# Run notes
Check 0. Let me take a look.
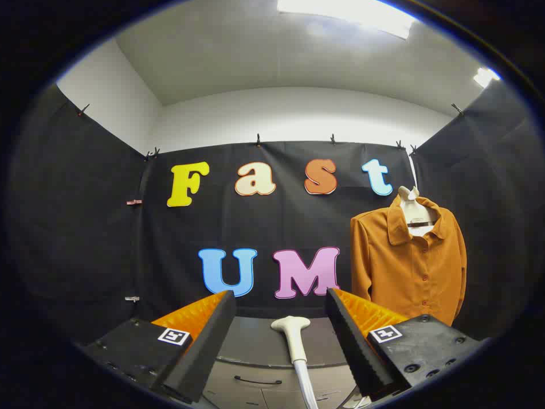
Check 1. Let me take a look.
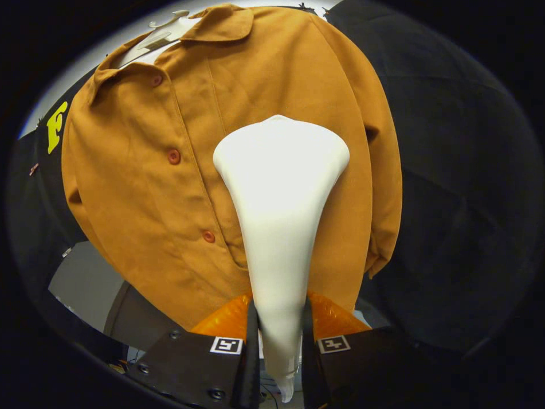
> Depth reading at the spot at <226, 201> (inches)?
6.7
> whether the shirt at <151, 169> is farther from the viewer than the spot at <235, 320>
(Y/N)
Y
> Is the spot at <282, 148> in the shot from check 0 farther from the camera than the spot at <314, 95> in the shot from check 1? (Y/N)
Y
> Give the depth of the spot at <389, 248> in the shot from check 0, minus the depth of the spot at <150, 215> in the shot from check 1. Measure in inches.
9.7
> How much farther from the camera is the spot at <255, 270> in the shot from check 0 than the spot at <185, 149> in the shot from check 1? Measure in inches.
30.7
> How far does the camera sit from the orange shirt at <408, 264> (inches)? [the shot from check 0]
15.8
